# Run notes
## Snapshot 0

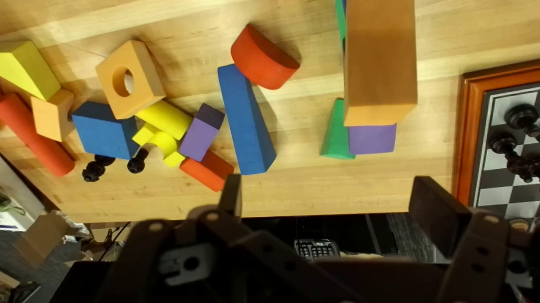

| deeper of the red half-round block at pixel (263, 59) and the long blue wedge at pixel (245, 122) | long blue wedge |
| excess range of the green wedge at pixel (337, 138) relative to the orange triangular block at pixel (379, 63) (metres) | 0.222 |
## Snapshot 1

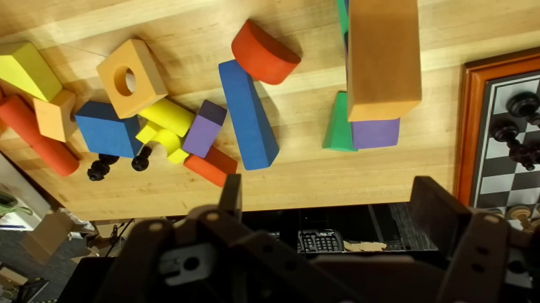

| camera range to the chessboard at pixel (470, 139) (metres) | 0.417 |
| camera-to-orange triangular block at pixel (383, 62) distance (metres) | 0.178 |
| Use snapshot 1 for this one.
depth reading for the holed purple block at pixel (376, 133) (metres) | 0.256 |
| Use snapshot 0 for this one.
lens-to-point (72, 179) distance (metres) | 0.609 |
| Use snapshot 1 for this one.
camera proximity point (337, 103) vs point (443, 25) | point (443, 25) |
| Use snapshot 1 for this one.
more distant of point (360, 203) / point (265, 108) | point (360, 203) |
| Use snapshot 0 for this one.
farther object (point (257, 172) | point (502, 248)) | point (257, 172) |
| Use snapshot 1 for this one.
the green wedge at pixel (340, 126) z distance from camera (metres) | 0.401 |
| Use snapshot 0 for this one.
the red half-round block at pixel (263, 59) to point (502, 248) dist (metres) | 0.291 |
